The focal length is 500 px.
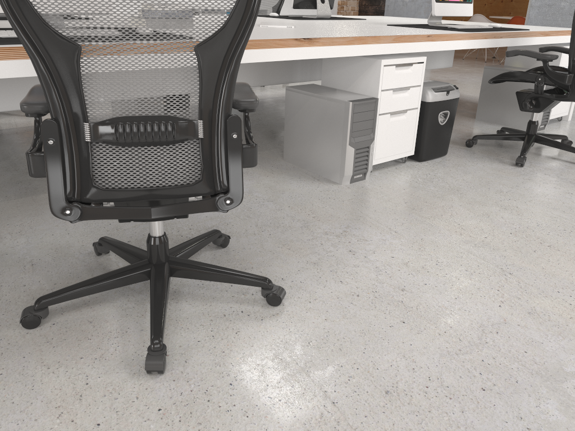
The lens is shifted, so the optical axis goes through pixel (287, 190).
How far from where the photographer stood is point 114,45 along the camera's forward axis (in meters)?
1.15

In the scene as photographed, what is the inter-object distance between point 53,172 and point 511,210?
82.2 inches

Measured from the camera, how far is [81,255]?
189cm

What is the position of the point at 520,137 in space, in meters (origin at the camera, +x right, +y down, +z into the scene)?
(1.58, -0.36, 3.36)

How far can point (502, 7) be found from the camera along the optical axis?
12.0m

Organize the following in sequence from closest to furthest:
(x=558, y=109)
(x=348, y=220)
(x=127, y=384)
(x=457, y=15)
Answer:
(x=127, y=384) → (x=348, y=220) → (x=457, y=15) → (x=558, y=109)

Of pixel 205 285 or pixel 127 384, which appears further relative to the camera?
pixel 205 285

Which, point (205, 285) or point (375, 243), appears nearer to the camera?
point (205, 285)

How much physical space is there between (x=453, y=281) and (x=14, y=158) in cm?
254

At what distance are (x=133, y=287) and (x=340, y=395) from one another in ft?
2.66

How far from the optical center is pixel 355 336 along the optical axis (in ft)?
4.88

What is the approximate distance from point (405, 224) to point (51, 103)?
1.57m

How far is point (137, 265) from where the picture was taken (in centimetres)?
159

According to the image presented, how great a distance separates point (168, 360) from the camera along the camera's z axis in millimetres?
1365

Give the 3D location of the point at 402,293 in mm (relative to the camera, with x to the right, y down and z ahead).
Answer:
(397, 356, 1718)

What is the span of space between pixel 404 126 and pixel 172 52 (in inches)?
77.7

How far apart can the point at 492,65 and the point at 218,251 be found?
3.28 metres

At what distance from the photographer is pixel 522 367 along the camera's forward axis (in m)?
1.39

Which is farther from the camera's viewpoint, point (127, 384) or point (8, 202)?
point (8, 202)

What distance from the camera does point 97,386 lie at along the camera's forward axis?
1.27 m

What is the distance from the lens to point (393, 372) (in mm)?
1351

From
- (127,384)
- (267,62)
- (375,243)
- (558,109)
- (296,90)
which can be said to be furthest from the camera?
(558,109)

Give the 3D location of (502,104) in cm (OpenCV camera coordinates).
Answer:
(178, -71, 412)
